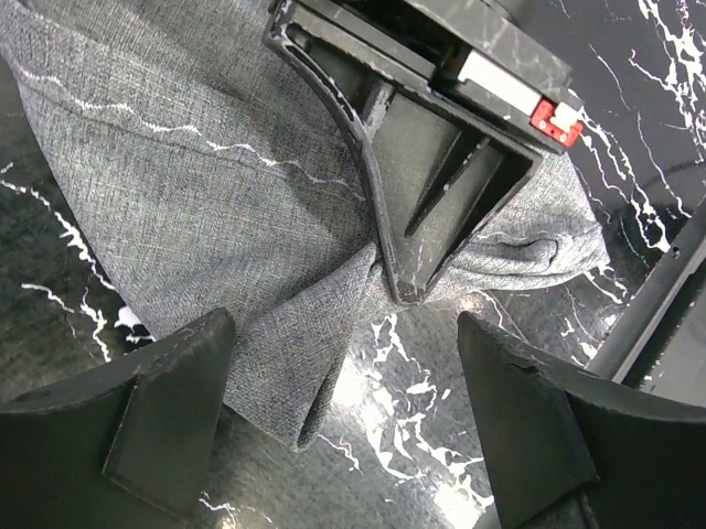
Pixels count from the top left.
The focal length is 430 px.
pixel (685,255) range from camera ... 31.3 centimeters
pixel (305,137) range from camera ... 20.0 centimeters
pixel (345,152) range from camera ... 20.6 centimeters
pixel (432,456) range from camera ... 22.0 centimeters
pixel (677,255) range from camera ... 30.9 centimeters
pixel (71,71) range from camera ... 15.0 centimeters
